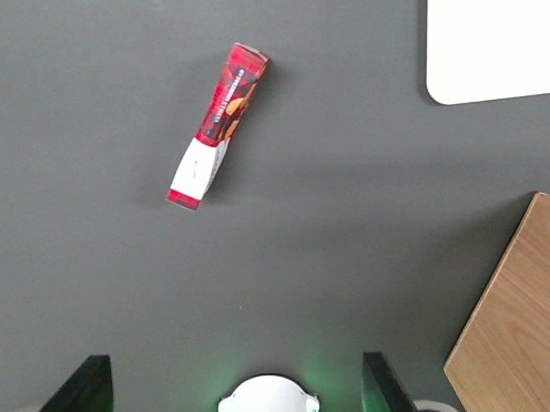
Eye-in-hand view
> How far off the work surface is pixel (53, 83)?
Its height is 0.0 inches.
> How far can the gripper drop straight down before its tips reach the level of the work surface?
The tips are 19.2 inches up.
